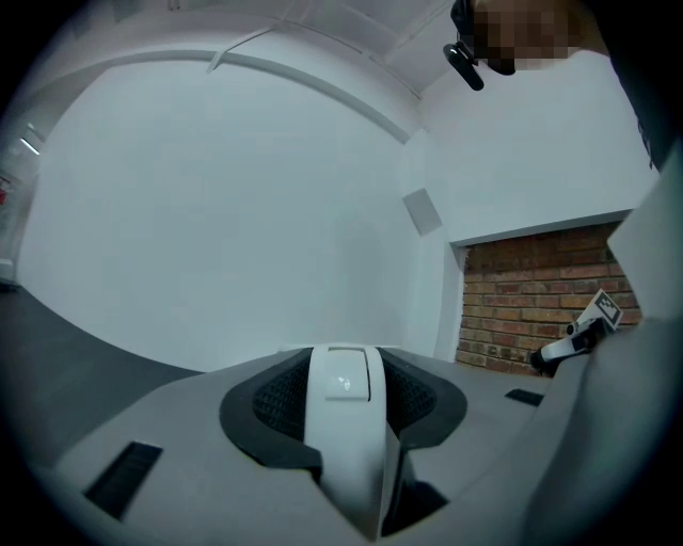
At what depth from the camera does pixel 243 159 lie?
0.442m

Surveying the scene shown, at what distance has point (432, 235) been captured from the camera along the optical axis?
754 millimetres

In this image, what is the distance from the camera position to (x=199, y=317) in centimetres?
37.0

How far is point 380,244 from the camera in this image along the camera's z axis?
2.255ft

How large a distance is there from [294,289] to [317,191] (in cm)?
36.9

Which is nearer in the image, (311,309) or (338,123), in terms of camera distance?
(311,309)

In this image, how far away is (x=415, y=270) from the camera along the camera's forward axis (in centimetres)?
78.8

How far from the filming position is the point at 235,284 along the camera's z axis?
42.7cm

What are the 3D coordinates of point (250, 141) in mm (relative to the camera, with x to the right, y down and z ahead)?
(-329, -477, 450)

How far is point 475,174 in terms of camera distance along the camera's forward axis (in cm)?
59.9

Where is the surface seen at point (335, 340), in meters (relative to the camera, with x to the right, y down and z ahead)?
(-0.017, 0.255, 0.564)

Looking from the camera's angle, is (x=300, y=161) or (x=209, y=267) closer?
(x=209, y=267)

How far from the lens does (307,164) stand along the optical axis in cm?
55.1

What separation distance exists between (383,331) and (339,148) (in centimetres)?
83.9

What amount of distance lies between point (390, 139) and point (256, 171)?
82.1 cm

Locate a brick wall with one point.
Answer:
(522, 310)

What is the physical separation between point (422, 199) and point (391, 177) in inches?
8.07

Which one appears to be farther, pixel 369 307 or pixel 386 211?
pixel 386 211
